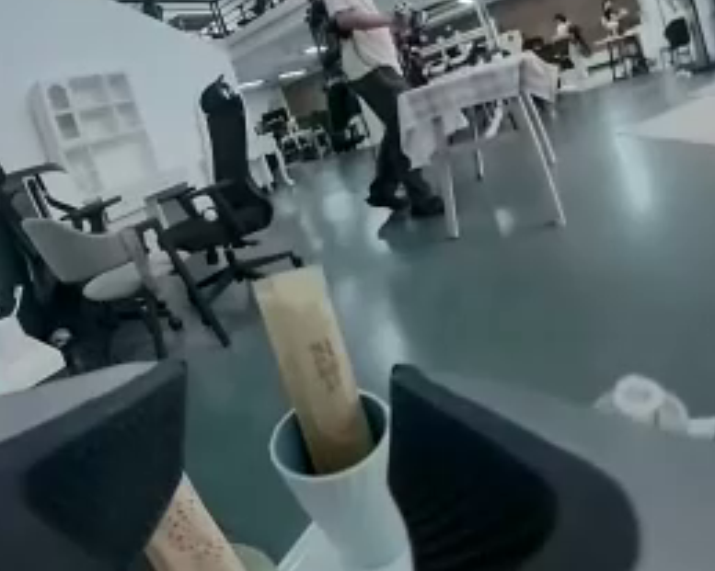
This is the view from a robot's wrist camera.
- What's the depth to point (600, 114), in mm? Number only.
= 3408
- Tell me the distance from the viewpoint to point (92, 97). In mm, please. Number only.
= 3034
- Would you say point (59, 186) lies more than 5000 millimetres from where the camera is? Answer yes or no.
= No.
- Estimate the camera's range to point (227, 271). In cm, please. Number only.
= 209.9
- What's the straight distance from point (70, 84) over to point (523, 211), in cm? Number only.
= 369.0
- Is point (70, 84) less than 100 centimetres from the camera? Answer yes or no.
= No.
